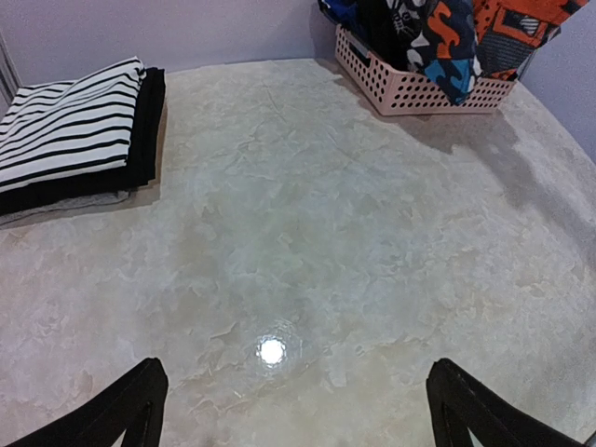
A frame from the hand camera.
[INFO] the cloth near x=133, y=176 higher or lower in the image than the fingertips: higher
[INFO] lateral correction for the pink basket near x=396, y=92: right
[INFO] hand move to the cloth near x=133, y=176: left 16.4 cm, up 0.4 cm, forward 21.7 cm
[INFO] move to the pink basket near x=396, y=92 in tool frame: right 13.8 cm, up 7.7 cm, forward 37.7 cm
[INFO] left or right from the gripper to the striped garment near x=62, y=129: left
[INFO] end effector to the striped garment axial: 21.8 cm
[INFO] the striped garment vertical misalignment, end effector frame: up 6.1 cm
